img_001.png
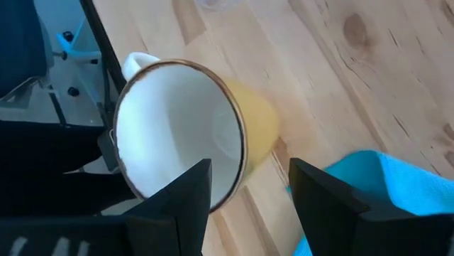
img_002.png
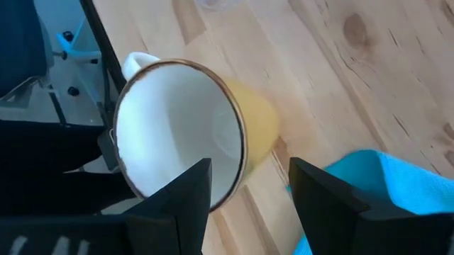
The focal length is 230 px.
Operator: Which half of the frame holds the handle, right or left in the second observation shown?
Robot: left
